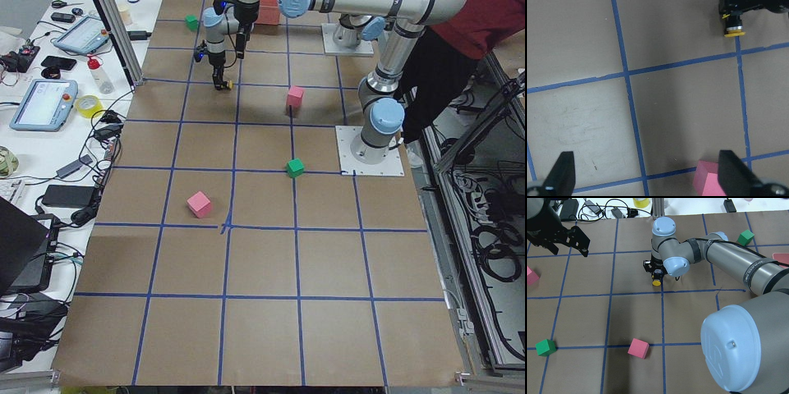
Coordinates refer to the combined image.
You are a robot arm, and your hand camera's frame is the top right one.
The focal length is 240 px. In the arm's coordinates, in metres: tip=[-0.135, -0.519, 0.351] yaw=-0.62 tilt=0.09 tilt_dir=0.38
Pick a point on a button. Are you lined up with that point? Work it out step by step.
Button: at (733, 29)
Where the gripper would land: (630, 94)
Offset right in the image ~ 0.200 m
Offset up in the image ~ 0.127 m
Image right, in the arm's axes = (cos(yaw), sin(yaw)) = (cos(-0.62), sin(-0.62)) = (0.814, -0.581)
Image up, in the arm's axes = (-sin(yaw), cos(yaw)) = (0.581, 0.814)
Move = offset right * image right + offset up * image up = 0.200 * (0.814, -0.581) + 0.127 * (0.581, 0.814) = (0.237, -0.013) m
New position = tip + move = (-0.135, -0.519) + (0.237, -0.013) = (0.102, -0.532) m
Distance to move = sqrt(0.237**2 + (-0.013)**2) = 0.237 m
Lined up (within 0.02 m)? 0.237 >= 0.02, so no
